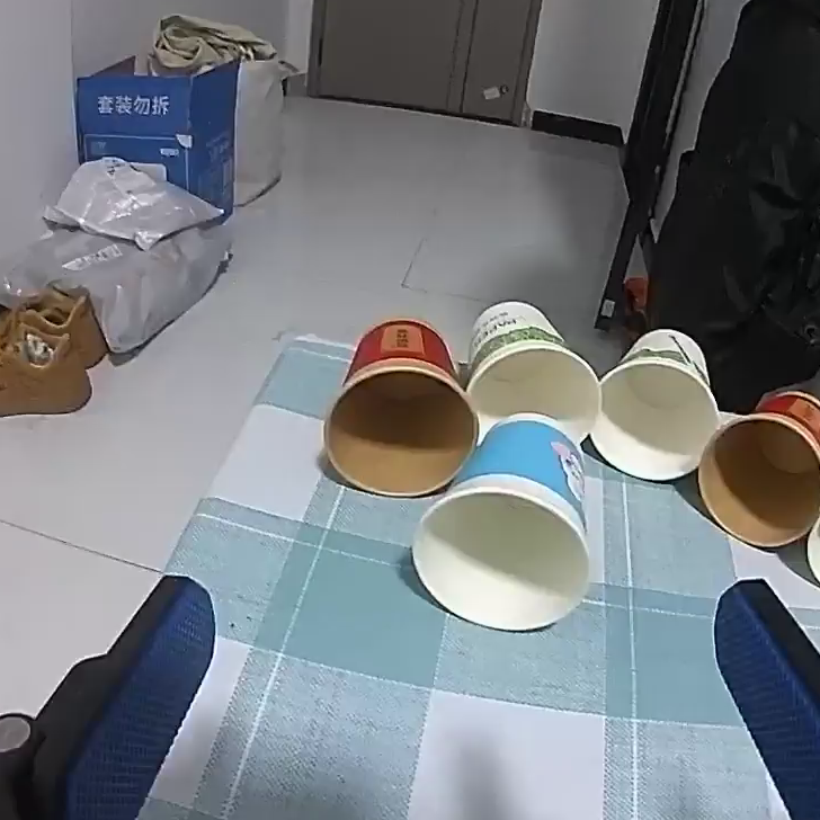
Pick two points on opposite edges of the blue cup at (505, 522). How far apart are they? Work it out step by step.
Real span ≈ 6.4 cm
Edges: (421, 522), (585, 522)
Span in the image = 585 − 421 = 164 px
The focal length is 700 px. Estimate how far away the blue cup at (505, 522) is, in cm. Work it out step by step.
Distance = focal length × real span / span in the image = 700 × 6.4 / 164 = 27.3 cm
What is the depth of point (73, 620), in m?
0.691
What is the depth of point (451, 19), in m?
2.334
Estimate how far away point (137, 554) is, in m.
0.784
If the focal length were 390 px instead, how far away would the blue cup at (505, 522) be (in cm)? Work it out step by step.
Distance = focal length × real span / span in the image = 390 × 6.4 / 164 = 15.2 cm
